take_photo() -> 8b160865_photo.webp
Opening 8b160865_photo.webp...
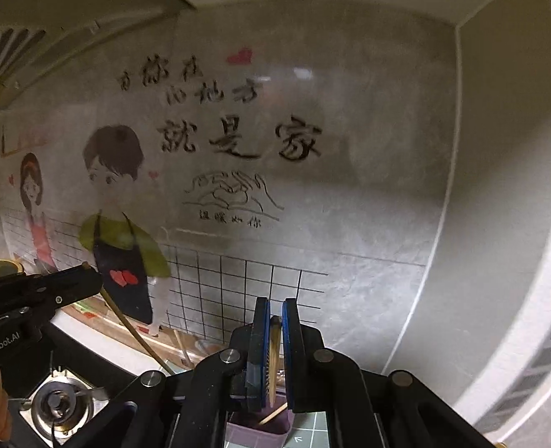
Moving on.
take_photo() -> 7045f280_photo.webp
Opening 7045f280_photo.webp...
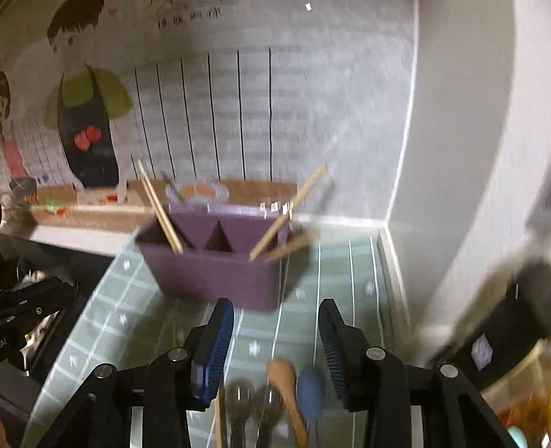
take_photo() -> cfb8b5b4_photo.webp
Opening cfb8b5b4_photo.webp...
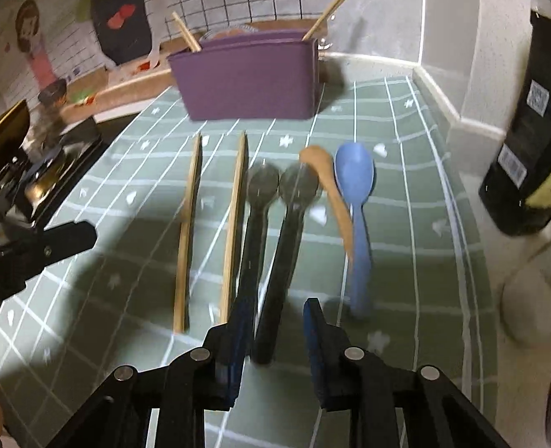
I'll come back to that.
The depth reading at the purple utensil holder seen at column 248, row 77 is 0.26 metres.
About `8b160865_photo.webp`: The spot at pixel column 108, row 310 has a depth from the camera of 0.51 metres.
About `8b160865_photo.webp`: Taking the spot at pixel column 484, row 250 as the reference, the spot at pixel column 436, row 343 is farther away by 0.05 metres.
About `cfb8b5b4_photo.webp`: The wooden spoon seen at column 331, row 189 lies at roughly 0.21 metres from the camera.
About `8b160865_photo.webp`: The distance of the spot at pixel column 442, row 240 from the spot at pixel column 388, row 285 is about 0.10 metres.
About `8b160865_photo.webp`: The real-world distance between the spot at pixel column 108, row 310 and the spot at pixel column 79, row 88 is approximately 0.51 metres.
